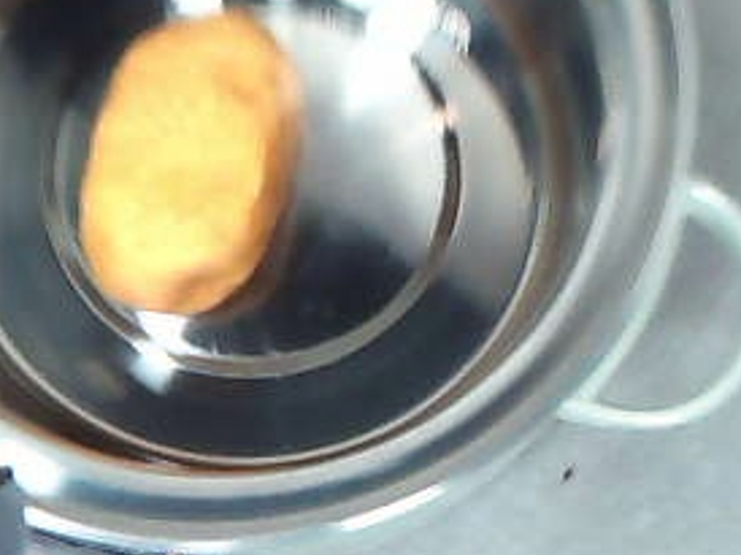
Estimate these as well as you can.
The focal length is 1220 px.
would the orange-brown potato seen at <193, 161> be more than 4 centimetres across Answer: Yep
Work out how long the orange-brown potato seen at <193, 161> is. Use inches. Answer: 3.4
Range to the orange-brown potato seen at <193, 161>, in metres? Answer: 0.328
